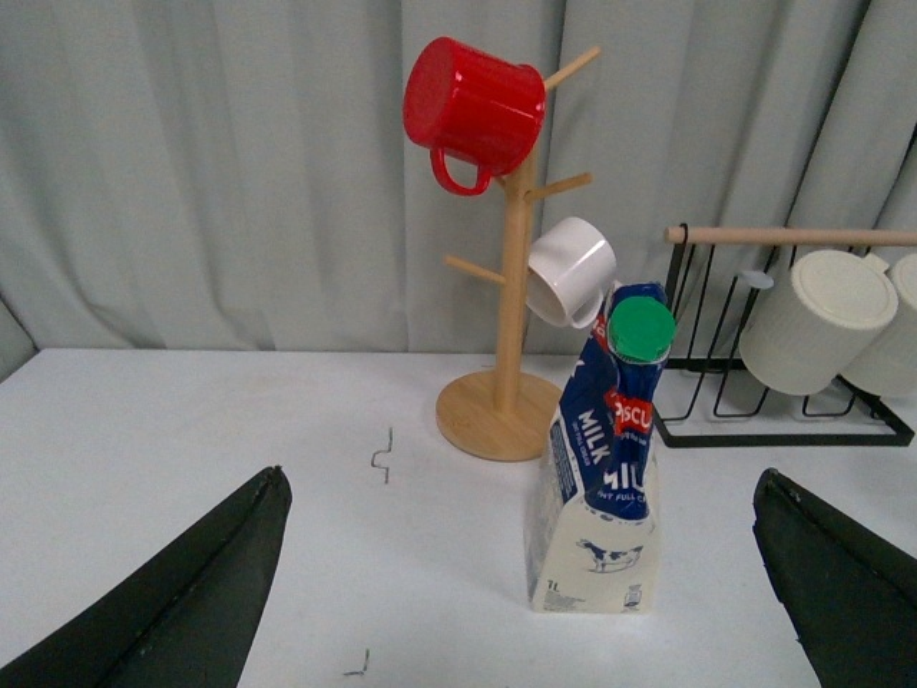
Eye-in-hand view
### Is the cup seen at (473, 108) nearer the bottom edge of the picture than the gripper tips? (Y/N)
N

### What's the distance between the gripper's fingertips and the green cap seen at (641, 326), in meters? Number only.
0.188

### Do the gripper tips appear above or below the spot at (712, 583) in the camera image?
above

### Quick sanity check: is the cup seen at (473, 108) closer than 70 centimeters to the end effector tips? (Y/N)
Y

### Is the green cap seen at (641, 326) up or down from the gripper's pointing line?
down

